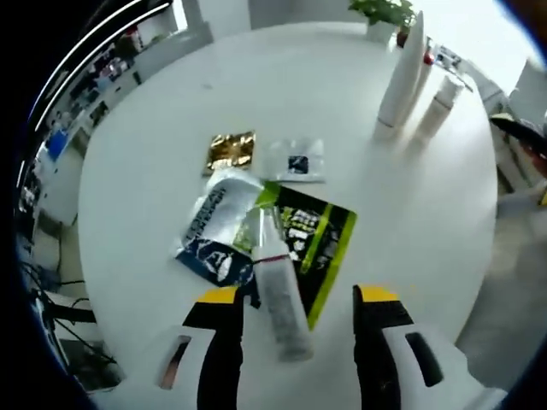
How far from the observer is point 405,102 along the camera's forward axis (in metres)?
0.14

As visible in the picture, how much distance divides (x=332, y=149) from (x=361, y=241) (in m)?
0.11

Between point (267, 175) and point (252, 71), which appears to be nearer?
point (267, 175)

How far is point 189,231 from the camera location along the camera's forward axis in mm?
165

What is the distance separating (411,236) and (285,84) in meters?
0.30

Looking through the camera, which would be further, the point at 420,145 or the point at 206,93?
the point at 206,93

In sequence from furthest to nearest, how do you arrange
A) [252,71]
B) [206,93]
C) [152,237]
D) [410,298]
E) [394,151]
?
[252,71] > [206,93] > [394,151] > [152,237] > [410,298]

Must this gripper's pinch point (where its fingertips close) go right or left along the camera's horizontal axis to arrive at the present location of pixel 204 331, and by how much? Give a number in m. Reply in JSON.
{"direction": "left", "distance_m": 0.036}

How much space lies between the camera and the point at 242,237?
0.530ft

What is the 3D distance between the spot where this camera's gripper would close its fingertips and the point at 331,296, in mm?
47

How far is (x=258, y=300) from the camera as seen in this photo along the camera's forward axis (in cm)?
13.9

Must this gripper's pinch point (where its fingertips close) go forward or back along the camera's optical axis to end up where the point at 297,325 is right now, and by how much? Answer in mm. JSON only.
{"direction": "back", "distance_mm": 18}

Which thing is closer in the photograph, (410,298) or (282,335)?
(282,335)

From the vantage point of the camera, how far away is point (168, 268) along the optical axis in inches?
5.98

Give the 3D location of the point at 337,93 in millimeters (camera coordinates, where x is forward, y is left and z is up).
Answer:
(252, -77, 196)

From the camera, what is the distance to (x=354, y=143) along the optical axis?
0.670 feet

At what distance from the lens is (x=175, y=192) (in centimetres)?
18.7

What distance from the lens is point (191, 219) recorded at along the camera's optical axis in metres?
0.17

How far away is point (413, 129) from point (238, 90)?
30.5 cm

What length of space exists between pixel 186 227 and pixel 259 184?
90 millimetres

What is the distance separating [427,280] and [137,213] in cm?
35.8

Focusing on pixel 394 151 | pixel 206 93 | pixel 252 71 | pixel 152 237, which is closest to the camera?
pixel 152 237

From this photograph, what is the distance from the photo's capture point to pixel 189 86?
305mm

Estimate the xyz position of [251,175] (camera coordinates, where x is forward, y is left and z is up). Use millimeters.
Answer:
(188, 42, 37)

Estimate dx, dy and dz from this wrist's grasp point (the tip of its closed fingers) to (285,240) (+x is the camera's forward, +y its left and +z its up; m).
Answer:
(0.035, 0.002, 0.024)

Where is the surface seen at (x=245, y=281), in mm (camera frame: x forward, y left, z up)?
(146, 39, -62)

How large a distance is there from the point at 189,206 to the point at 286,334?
0.528 feet
